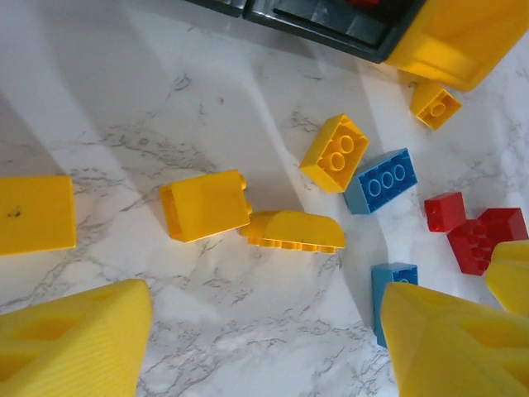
If x-coordinates increased from the right edge toward the left edge, would the yellow block near (205, 204) have a higher x-coordinate than the curved yellow lego near (293, 231)?
=> Yes.
A box must be placed so both the curved yellow lego near (293, 231) and the yellow block near (205, 204) are to its left in the image. Which one should it sit just beside, the curved yellow lego near (293, 231) or the yellow block near (205, 204)?
=> The curved yellow lego.
